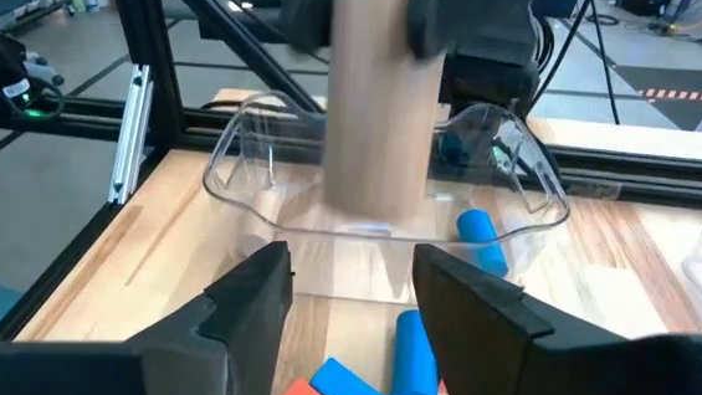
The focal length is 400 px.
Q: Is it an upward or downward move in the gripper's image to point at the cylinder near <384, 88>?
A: up
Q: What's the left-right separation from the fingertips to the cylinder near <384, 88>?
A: right 0.5 centimetres
